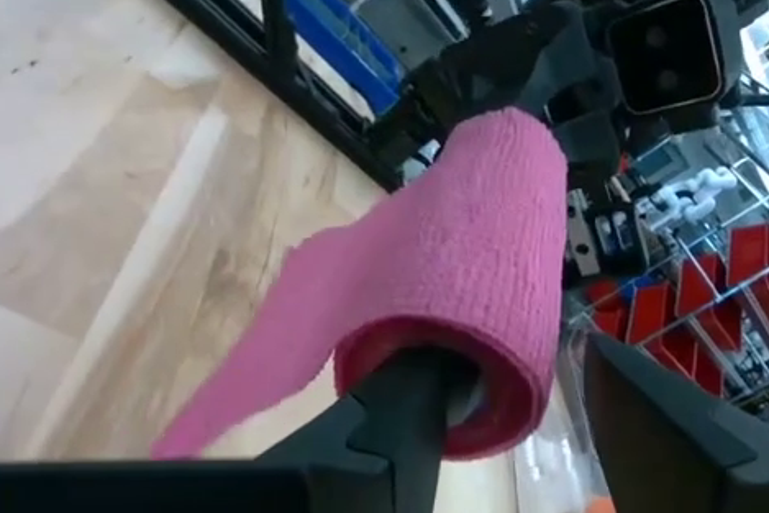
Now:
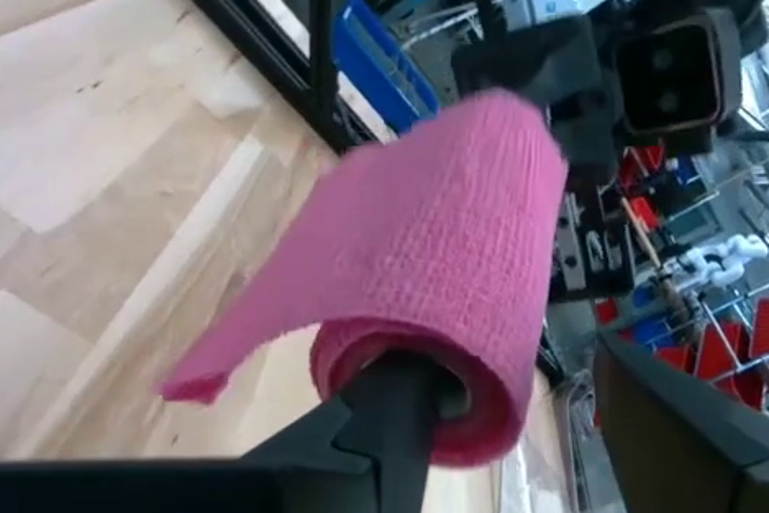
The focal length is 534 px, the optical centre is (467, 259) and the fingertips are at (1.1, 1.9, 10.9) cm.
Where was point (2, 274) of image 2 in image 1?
out of view
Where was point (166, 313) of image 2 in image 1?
[154, 300]
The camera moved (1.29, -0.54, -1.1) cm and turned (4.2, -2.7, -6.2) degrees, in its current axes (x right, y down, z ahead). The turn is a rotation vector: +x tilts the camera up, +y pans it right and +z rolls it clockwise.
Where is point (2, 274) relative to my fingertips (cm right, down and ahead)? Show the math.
Same point in image 1: out of view, so can't triangulate
Depth ≈ 23.1 cm
Right of the camera ≈ -20.4 cm
Down from the camera ≈ 0.7 cm
From the fingertips = (right, down, depth) - fingertips = (-20.4, 0.7, 23.1) - (1.1, 1.9, 10.9) = (-21.5, -1.2, 12.2) cm
Would closing now pinch that exact spot? no
